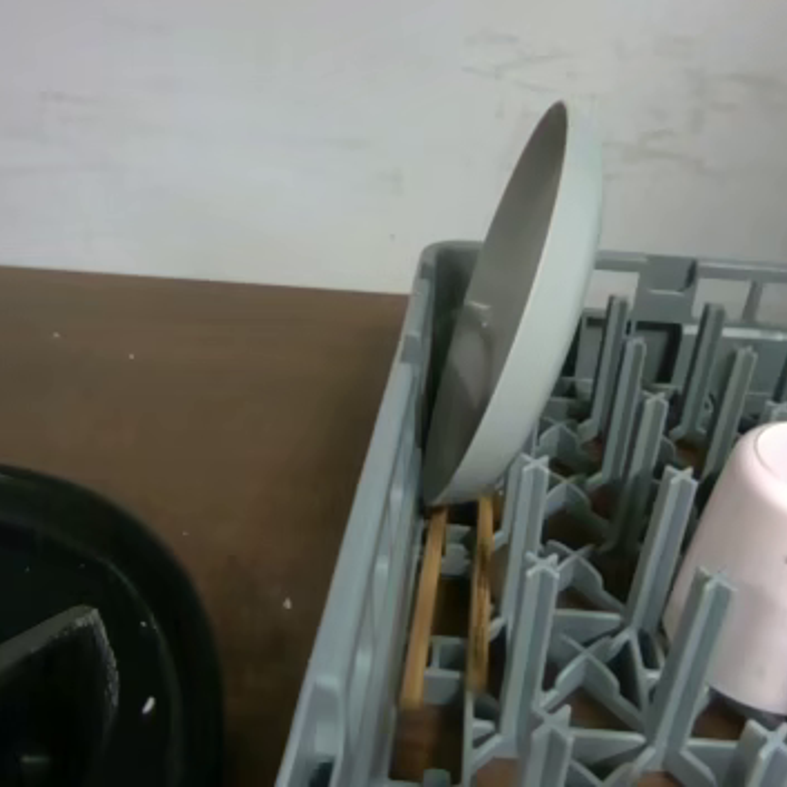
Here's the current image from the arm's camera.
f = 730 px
from the fingertips, is the grey plastic dishwasher rack at (690, 371) under 50 cm away
Return a boolean.
true
